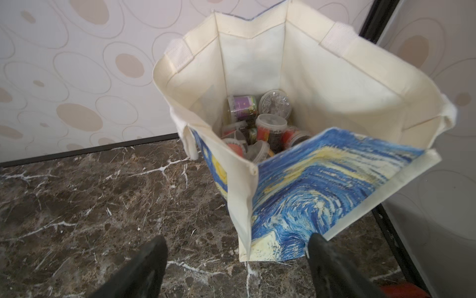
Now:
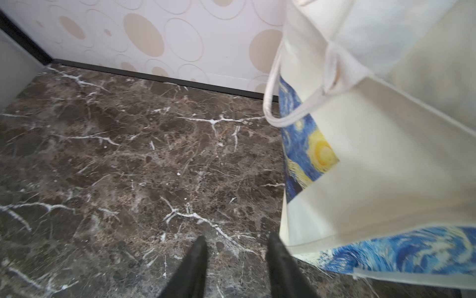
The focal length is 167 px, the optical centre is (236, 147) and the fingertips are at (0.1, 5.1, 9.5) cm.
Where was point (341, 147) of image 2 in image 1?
[222, 163]
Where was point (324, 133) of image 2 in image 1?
[214, 156]
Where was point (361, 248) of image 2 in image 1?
[295, 229]
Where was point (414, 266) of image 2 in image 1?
[323, 227]
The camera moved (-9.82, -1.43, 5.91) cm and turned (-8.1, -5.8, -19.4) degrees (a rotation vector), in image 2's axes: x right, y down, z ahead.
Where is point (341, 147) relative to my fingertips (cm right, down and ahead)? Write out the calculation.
Match in image 1: (222, 163)
Lens distortion: small
Corrected for the turn = (222, 163) rotated by (8.1, 5.8, 19.4) degrees = (238, 137)
Shift in x = 238 - 341 = -103 px
Pixels from centre = 238 - 236 = 2 px
Depth = (focal length * move right - pixels from centre * move ahead) / shift = (167 * (-9.82) - 2 * 5.91) / (-103) = (-1639.94 - 11.82) / (-103) = -1651.76 / (-103) = 16.0 cm
Right of the camera = (x - centre x) * depth / focal length = (341 - 236) * 16.0 / 167 = 10.1 cm
Down from the camera = (y - centre y) * depth / focal length = (147 - 147) * 16.0 / 167 = 0.0 cm
Offset = (right, down, depth) - fingertips = (10.1, 0.0, 16.0) - (0.1, 5.1, 9.5) = (10.0, -5.1, 6.5) cm
Between the fingers? no
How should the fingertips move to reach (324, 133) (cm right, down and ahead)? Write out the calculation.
Match in image 1: (214, 156)
Lens distortion: small
Corrected for the turn = (214, 156) rotated by (8.1, 5.8, 19.4) degrees = (233, 128)
Shift in x = 233 - 324 = -91 px
Pixels from centre = 233 - 236 = -3 px
Depth = (focal length * move right - pixels from centre * move ahead) / shift = (167 * (-9.82) - (-3) * 5.91) / (-91) = (-1639.94 - (-17.73)) / (-91) = -1622.21 / (-91) = 17.8 cm
Right of the camera = (x - centre x) * depth / focal length = (324 - 236) * 17.8 / 167 = 9.4 cm
Down from the camera = (y - centre y) * depth / focal length = (133 - 147) * 17.8 / 167 = -1.5 cm
Offset = (right, down, depth) - fingertips = (9.4, -1.5, 17.8) - (0.1, 5.1, 9.5) = (9.3, -6.6, 8.3) cm
Between the fingers? no
